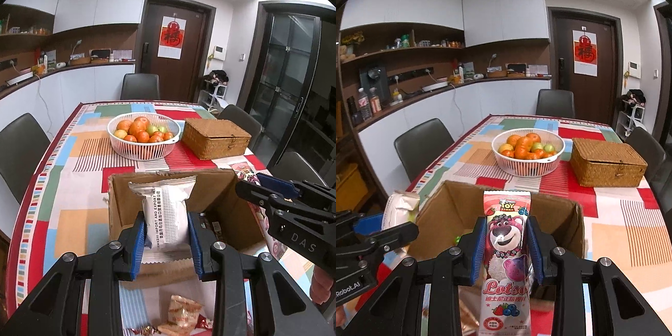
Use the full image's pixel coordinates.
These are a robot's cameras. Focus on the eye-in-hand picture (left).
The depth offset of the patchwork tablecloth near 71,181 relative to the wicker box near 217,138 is -12.3 centimetres.
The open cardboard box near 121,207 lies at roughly 27.2 centimetres from the camera.
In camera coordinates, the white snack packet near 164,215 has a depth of 10.1 centimetres.
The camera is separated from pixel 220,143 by 53.3 centimetres.
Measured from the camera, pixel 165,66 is 198.1 centimetres away.
